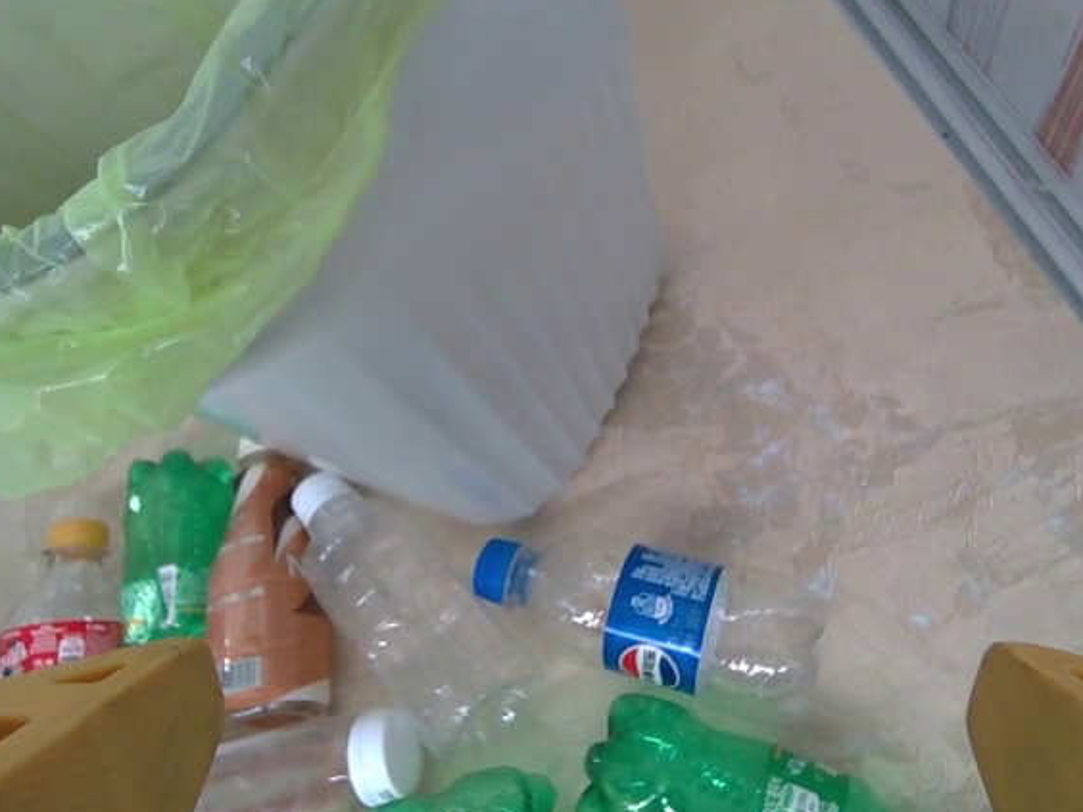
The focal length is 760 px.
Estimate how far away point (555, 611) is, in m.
0.345
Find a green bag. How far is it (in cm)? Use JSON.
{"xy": [152, 275], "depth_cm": 12.4}
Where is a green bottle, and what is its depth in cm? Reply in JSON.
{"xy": [747, 803], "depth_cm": 28.2}
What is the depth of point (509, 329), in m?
0.253
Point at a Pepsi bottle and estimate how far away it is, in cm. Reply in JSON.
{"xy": [671, 617], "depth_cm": 31.5}
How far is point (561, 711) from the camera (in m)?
0.363
